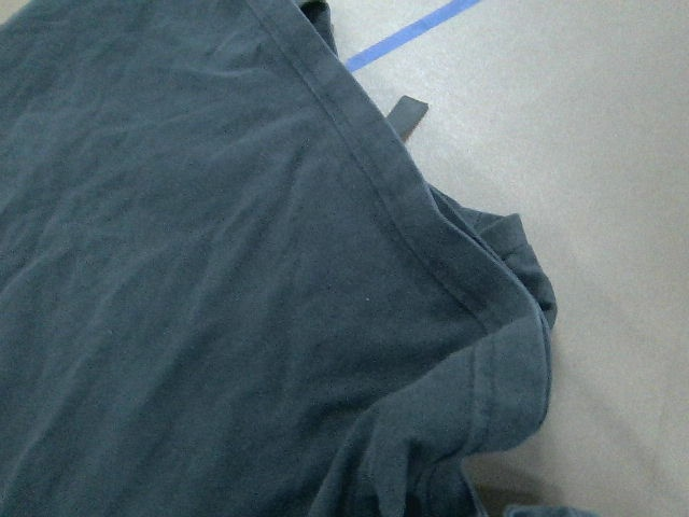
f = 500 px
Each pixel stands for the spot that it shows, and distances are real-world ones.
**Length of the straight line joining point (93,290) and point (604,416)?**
Roughly 25 cm in a straight line.

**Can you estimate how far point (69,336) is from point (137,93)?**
Just about 15 cm.

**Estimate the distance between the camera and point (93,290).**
It's about 26 cm away.

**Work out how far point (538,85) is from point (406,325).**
About 14 cm apart.

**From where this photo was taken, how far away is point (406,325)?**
Maybe 21 cm.

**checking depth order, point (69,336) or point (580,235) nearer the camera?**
Closer: point (580,235)

